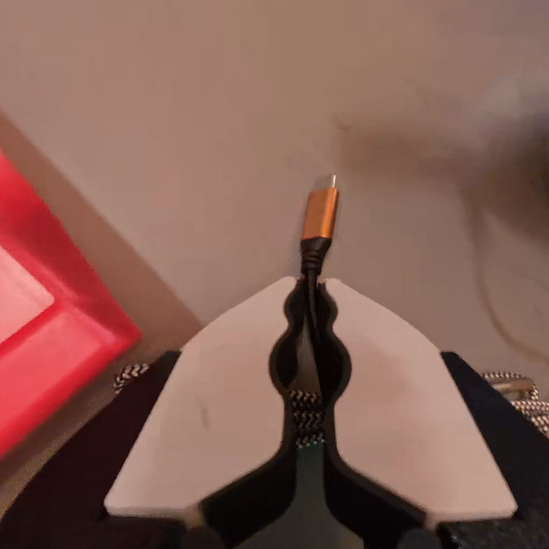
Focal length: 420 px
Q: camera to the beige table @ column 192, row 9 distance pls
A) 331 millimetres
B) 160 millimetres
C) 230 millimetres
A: B)
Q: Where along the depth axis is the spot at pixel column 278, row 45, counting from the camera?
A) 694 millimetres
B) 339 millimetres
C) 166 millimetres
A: C)
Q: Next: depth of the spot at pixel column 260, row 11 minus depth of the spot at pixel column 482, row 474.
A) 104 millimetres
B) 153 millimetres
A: A)
